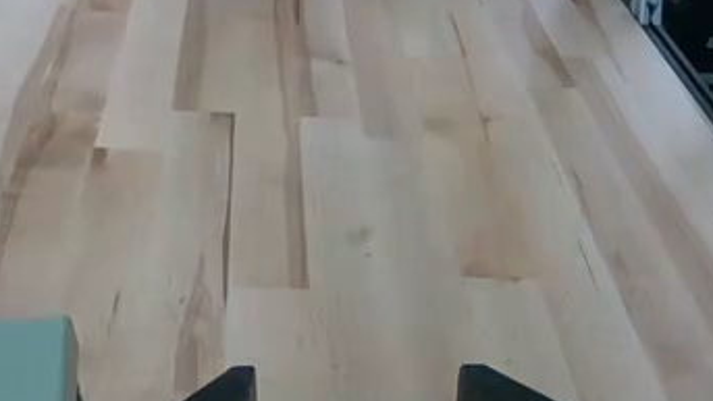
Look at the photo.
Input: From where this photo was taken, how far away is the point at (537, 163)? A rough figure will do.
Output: About 475mm.
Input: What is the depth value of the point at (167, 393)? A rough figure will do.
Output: About 298mm.
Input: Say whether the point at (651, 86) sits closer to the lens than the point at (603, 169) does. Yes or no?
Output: No.
